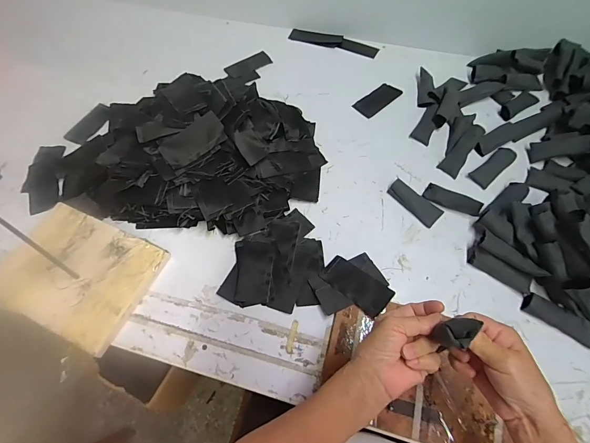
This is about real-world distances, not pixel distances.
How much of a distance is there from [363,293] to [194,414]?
92.2 cm

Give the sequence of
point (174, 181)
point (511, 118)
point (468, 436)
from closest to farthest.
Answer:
point (468, 436), point (174, 181), point (511, 118)

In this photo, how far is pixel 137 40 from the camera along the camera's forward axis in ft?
3.07

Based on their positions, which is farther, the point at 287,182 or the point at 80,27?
the point at 80,27

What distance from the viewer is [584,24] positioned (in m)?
0.69

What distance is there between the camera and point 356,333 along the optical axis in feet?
1.67

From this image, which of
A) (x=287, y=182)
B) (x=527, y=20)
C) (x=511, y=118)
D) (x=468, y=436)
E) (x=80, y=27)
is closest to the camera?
(x=468, y=436)

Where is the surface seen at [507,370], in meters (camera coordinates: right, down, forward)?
(0.202, 0.141, 0.313)

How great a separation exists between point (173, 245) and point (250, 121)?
0.877ft

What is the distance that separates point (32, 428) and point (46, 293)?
3.256ft

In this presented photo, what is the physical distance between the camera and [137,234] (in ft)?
1.98

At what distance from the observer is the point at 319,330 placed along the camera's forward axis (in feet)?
1.72

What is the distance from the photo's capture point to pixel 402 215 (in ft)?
2.02

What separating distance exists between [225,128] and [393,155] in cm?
34.3

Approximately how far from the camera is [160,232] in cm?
61.1

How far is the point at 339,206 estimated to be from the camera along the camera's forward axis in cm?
63.2

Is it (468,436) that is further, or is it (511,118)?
(511,118)

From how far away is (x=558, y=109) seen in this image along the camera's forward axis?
0.66 meters

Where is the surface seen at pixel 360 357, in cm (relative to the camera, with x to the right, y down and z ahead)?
(6.6, 13.5, 32.8)

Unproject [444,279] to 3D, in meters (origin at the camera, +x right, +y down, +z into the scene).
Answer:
(0.250, 0.098, 0.554)

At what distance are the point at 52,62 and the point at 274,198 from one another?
79.7cm

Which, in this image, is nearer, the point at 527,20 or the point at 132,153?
the point at 132,153

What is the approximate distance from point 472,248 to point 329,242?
0.24 meters
